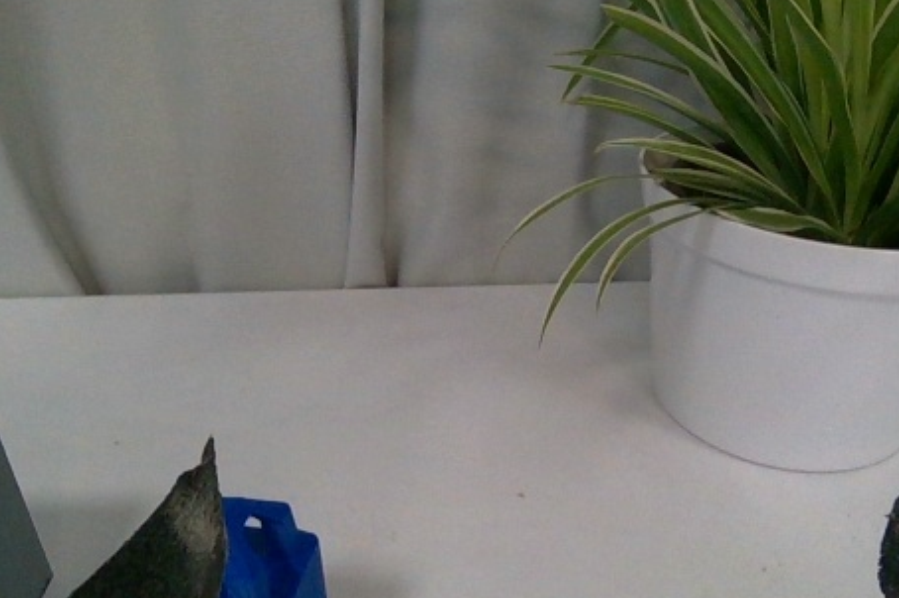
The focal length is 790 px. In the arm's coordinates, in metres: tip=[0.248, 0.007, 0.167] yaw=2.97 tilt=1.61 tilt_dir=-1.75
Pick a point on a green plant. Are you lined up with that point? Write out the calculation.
Green plant: pixel (850, 99)
Spot straight below the gripper: below the image
Offset right in the image ≈ 0.142 m
Offset up in the image ≈ 0.244 m
Image right, in the arm's axes = (cos(yaw), sin(yaw)) = (cos(2.97), sin(2.97)) = (-0.985, 0.171)
Image up, in the arm's axes = (-sin(yaw), cos(yaw)) = (-0.171, -0.985)
Move = offset right × image right + offset up × image up = 0.142 × (-0.985, 0.171) + 0.244 × (-0.171, -0.985) = (-0.182, -0.216) m
New position = tip + move = (0.248, 0.007) + (-0.182, -0.216) = (0.066, -0.209) m
Distance to move = √((-0.182)² + (-0.216)²) = 0.282 m
Lined up (within 0.02 m)? 0.282 ≥ 0.02, so no
